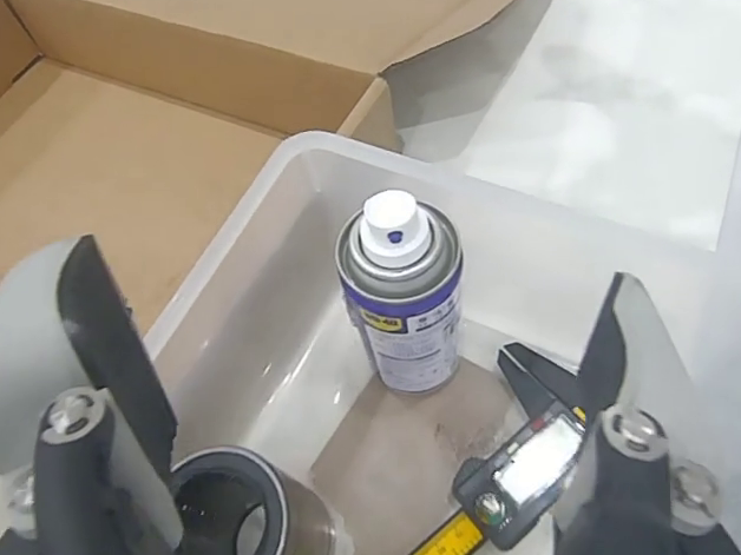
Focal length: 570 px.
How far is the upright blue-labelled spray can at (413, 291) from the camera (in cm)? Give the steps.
Real span: about 3.8 cm
Edges: (342, 291), (458, 291)
Span in the image = 458 - 342 = 116 px
Distance from the camera = focal length * real span / span in the image = 570 * 3.8 / 116 = 18.7 cm
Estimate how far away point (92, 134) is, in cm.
38.5
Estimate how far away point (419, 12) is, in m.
0.341
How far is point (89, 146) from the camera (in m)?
0.380
